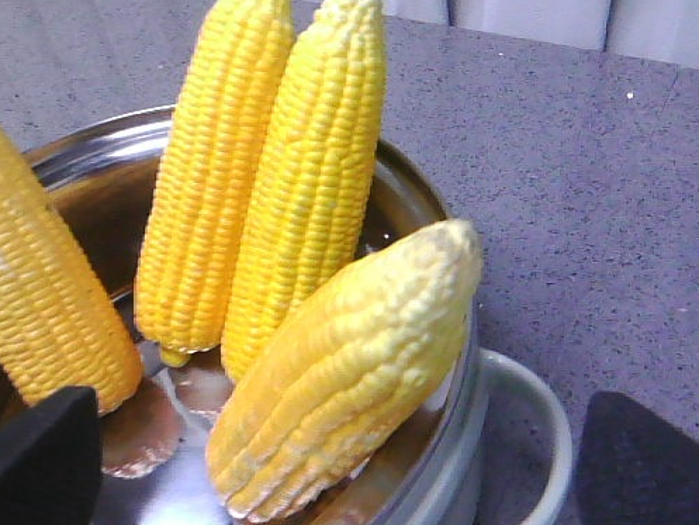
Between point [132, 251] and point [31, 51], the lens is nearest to point [132, 251].
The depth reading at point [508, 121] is 518 mm.
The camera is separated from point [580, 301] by 402 mm.
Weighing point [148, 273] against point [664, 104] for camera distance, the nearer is point [148, 273].
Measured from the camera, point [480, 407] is 230 mm away.
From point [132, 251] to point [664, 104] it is 390 mm.
